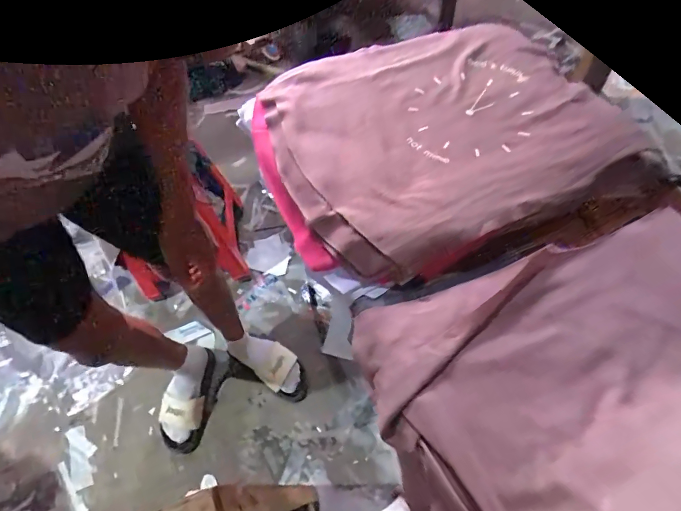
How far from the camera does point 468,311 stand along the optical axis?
41.8 cm

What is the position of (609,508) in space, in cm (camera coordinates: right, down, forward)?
(21.8, 20.5, 32.1)

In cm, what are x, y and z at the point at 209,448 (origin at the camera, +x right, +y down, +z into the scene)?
(-35.6, 52.3, 107.3)

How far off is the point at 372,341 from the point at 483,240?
172mm

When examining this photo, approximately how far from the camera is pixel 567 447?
0.361 m

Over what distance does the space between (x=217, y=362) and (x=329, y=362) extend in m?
0.340

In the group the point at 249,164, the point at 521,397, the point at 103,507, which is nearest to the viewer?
the point at 521,397

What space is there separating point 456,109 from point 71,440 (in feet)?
4.230

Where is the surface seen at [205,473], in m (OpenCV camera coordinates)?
(-0.353, 0.572, 1.037)

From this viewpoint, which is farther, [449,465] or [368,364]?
[368,364]

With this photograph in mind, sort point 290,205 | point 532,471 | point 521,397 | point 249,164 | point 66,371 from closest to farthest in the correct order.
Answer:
point 532,471 → point 521,397 → point 290,205 → point 66,371 → point 249,164

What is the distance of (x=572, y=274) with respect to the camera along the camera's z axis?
2.527 feet

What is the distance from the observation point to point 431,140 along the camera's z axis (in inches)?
20.52

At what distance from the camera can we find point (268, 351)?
111.8 cm

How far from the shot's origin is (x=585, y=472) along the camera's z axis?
1.131 feet

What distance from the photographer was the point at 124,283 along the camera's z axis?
1.299 meters

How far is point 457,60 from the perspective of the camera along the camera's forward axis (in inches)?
23.11

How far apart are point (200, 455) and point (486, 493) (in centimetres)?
93.9

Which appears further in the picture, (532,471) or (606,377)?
(606,377)

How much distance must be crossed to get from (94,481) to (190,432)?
265mm

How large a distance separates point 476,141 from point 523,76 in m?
0.134

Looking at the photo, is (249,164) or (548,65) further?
(249,164)

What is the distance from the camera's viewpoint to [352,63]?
24.48 inches
